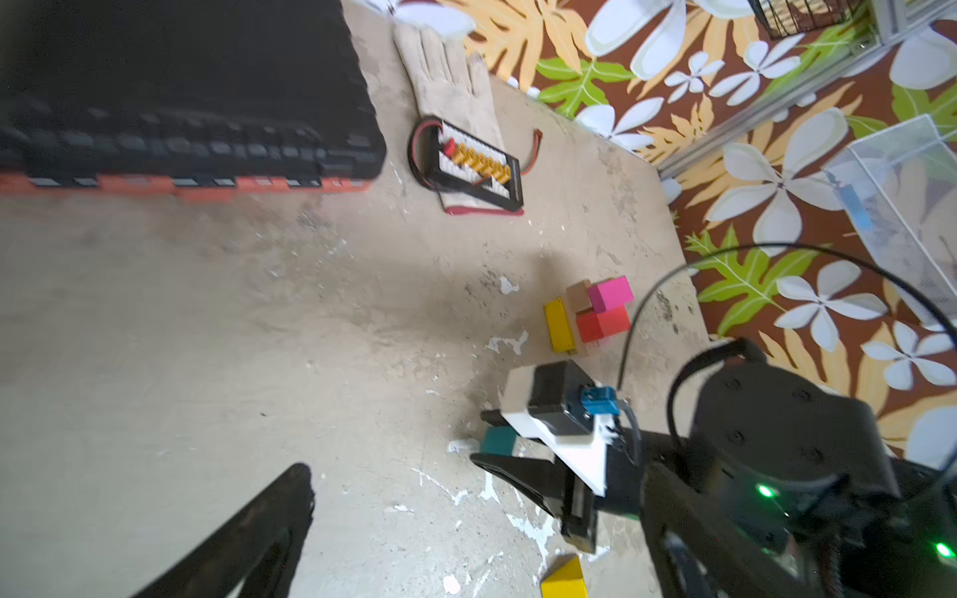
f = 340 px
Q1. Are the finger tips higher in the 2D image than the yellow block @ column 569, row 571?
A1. Yes

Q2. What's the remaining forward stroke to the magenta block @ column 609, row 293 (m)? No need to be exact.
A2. 0.27 m

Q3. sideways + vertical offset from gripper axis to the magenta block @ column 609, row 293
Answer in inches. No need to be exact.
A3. Right: 6 in; down: 3 in

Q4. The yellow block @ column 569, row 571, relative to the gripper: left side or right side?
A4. Right

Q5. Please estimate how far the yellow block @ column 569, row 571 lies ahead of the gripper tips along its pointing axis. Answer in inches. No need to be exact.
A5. 5 in

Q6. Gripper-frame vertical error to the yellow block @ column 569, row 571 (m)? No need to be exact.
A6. Down: 0.28 m

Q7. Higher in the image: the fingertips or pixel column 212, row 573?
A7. The fingertips

